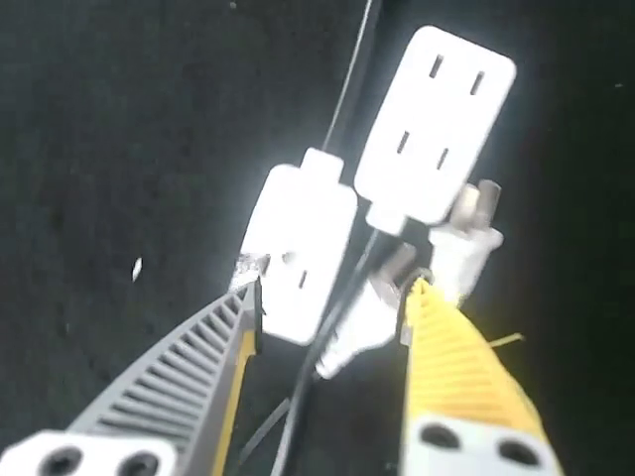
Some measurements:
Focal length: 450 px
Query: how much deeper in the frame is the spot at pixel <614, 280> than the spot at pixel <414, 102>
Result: The spot at pixel <614, 280> sits deeper in the scene than the spot at pixel <414, 102>, by 2.2 centimetres.
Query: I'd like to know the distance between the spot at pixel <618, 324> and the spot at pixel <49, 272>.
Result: distance from the spot at pixel <618, 324> to the spot at pixel <49, 272> is roughly 17.7 centimetres
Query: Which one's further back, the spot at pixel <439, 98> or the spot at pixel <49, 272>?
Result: Between the spot at pixel <49, 272> and the spot at pixel <439, 98>, the one that lies farther from the camera is the spot at pixel <49, 272>.
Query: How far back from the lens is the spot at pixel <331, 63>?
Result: From the lens, the spot at pixel <331, 63> is about 12.7 centimetres away.
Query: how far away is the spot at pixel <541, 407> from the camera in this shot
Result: The spot at pixel <541, 407> sits 14.1 centimetres from the camera.
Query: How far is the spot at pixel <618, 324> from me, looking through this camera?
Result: From where the picture was taken, the spot at pixel <618, 324> is about 13.4 centimetres away.
